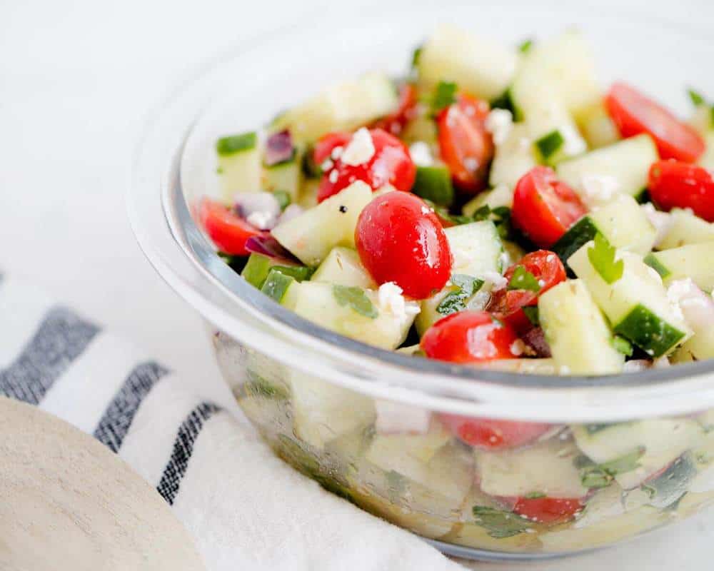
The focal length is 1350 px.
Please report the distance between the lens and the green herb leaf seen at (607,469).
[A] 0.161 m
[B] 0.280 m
B

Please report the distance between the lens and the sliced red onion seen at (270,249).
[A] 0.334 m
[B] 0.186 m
A

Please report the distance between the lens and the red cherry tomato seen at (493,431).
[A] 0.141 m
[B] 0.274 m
B

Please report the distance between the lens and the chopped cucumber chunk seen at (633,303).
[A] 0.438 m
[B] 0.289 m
B

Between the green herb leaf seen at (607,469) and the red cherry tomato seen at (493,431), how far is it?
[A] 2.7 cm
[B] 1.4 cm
A

